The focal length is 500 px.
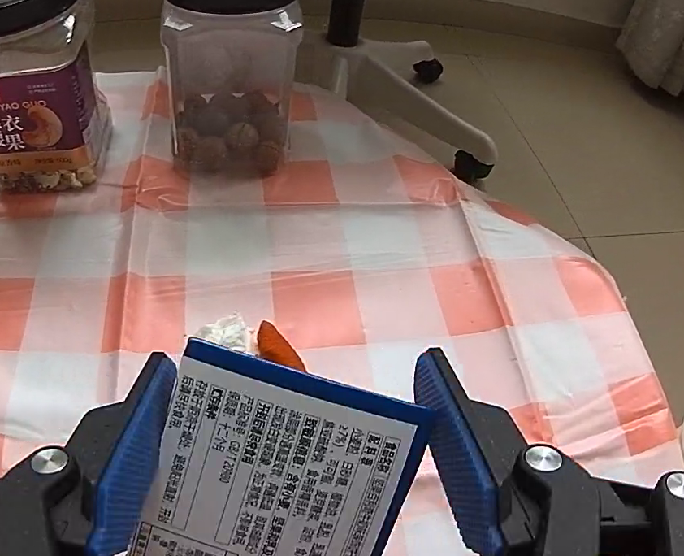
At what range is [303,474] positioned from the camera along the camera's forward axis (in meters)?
0.100

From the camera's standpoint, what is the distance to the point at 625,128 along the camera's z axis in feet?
3.455

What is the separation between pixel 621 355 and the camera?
33.0 cm

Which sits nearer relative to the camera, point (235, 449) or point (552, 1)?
point (235, 449)

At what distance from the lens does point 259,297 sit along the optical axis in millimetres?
316

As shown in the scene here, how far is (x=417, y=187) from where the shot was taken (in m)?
0.390

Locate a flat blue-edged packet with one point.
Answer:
(274, 514)

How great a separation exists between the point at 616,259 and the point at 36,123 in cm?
84.3

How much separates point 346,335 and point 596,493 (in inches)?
9.63

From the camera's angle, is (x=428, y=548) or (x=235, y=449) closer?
(x=235, y=449)

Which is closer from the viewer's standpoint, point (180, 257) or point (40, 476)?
point (40, 476)

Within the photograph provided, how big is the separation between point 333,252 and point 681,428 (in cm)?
29.9

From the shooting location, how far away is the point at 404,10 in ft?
3.818

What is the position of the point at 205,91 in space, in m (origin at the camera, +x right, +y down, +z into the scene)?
(-0.091, -0.125, 0.312)

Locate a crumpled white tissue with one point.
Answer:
(225, 331)

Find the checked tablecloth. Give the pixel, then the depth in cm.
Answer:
(48, 287), 29.3 cm

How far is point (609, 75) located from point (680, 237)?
627 millimetres

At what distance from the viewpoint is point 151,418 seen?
0.094m

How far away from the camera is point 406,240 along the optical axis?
0.362 m

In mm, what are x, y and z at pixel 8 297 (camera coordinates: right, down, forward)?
(-222, 17, 282)
